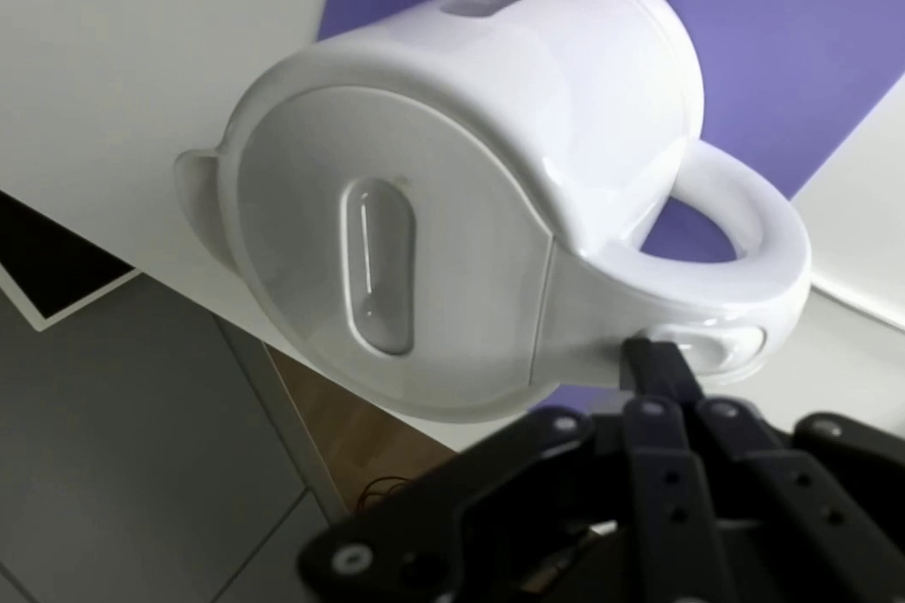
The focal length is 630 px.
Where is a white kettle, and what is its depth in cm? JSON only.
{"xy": [442, 173], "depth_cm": 15.9}
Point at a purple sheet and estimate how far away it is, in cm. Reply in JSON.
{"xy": [833, 48], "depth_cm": 27.4}
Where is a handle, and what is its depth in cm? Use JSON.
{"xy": [721, 188], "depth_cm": 25.5}
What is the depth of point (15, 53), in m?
0.44
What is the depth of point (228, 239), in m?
0.20
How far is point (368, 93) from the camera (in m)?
0.15
